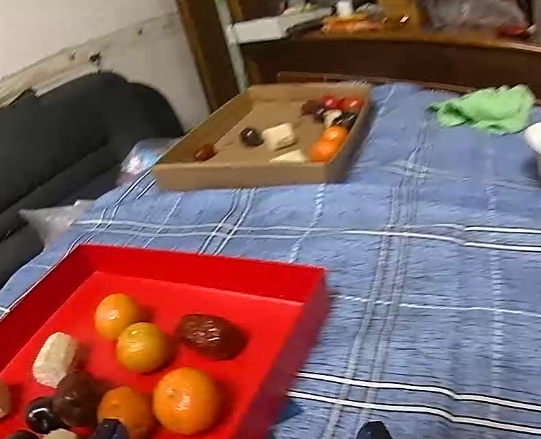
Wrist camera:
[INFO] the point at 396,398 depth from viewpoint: 204 mm
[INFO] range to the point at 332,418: 202 mm
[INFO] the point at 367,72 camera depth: 950 mm
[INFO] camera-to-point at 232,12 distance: 1199 mm
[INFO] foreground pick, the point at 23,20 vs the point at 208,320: the point at 208,320
